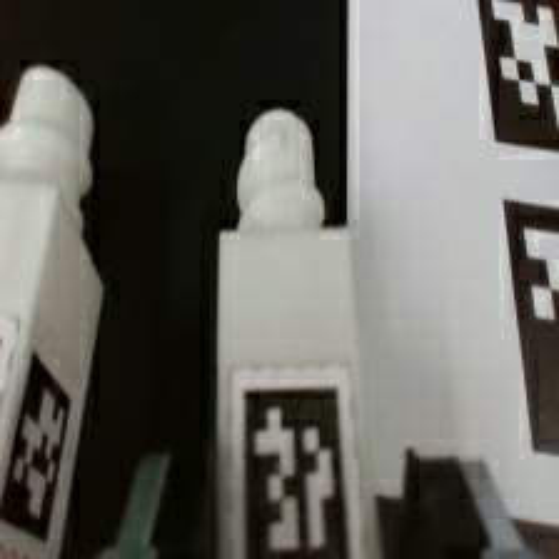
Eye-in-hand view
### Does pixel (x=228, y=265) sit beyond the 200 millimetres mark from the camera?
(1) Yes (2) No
(2)

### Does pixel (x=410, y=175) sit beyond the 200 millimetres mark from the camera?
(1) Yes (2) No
(2)

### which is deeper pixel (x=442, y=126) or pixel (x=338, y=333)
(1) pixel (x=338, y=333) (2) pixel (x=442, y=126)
(2)

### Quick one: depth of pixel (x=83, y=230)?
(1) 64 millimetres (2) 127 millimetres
(2)

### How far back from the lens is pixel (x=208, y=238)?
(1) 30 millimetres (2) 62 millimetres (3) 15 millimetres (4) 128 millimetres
(4)

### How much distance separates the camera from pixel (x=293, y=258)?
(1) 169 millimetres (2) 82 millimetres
(2)

